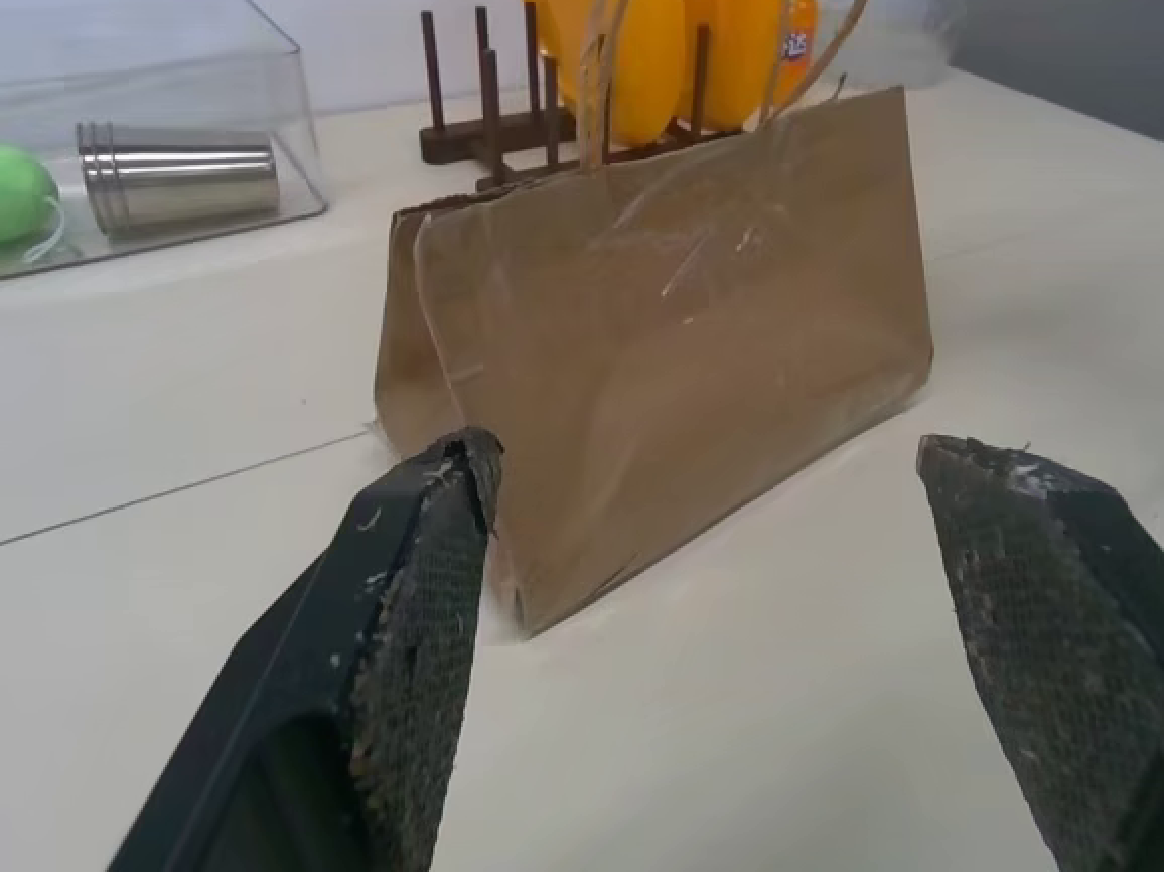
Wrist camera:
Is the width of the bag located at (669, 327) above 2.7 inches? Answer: Yes.
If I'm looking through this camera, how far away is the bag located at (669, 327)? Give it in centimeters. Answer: 26 centimeters.
